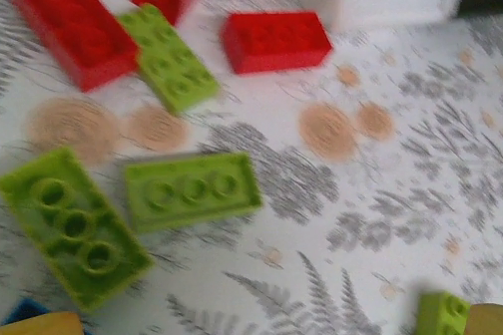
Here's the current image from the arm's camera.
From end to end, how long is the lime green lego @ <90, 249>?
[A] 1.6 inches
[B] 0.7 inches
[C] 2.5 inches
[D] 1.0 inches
[C]

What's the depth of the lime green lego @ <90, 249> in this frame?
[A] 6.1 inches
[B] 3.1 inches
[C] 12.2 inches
[A]

